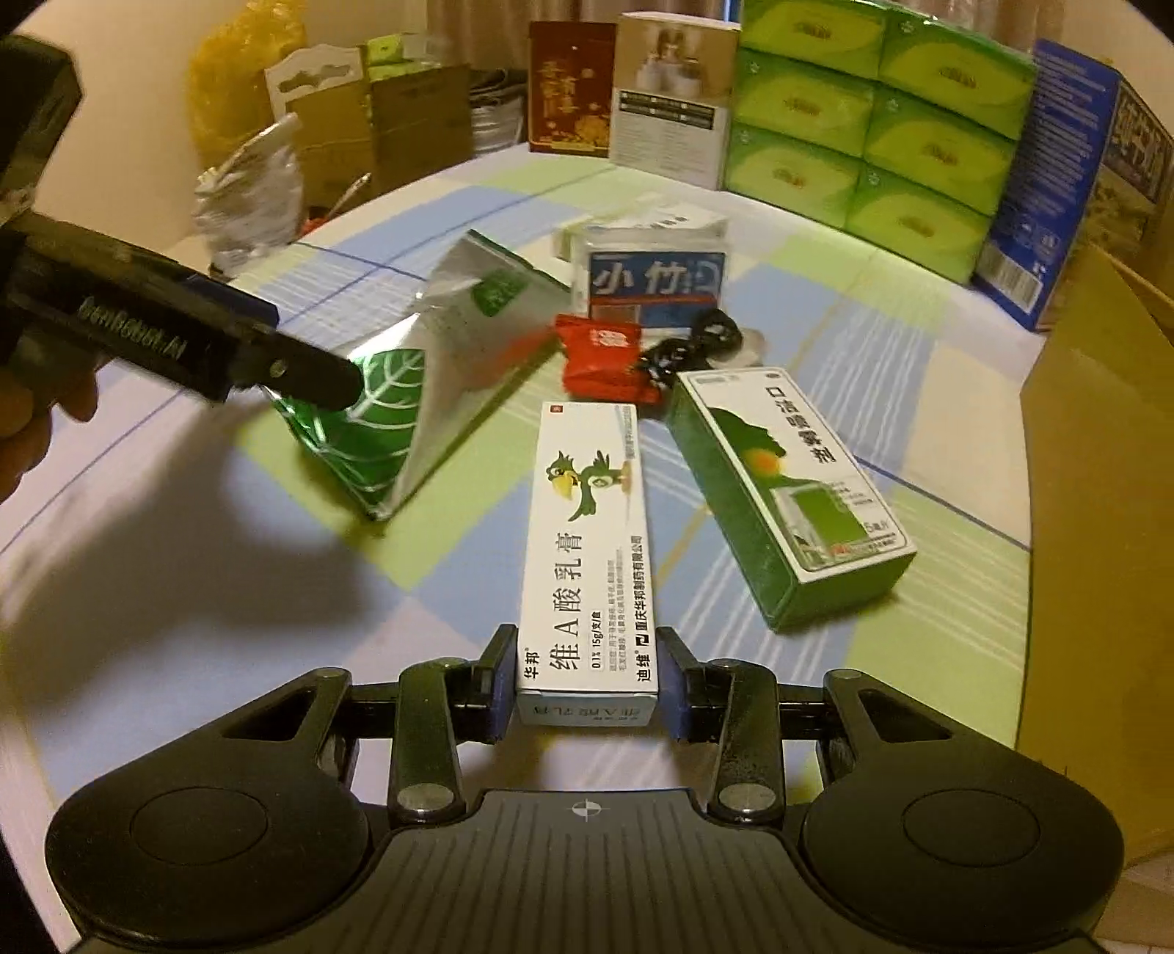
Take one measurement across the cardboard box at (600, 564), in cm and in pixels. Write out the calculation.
Real size ≈ 3.4 cm
Edge pixels: (524, 564), (650, 564)
Apparent size = 650 - 524 = 126 px
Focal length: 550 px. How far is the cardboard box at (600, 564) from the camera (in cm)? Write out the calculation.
Distance from the camera = focal length × real size / apparent size = 550 × 3.4 / 126 = 14.8 cm
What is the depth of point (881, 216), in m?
0.39
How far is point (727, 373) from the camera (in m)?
0.23
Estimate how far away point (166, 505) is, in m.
0.20
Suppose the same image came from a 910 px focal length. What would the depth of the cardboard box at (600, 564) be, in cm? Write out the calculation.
Distance from the camera = focal length × real size / apparent size = 910 × 3.4 / 126 = 24.6 cm
